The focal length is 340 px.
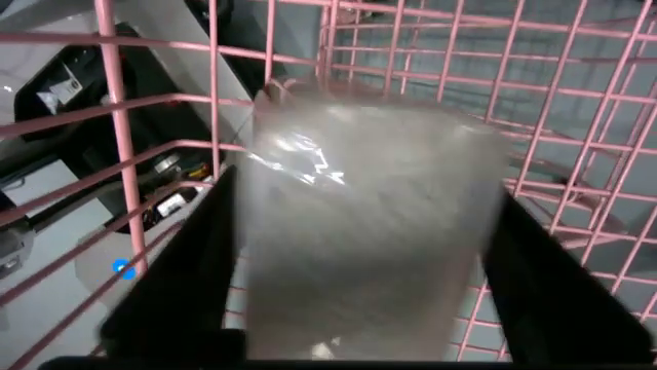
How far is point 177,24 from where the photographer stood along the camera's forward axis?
0.508m

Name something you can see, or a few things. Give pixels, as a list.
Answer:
- see-through tub (370, 257)

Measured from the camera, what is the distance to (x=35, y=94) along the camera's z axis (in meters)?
0.708

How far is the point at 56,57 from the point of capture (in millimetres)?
659

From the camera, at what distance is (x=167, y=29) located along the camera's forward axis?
511 mm
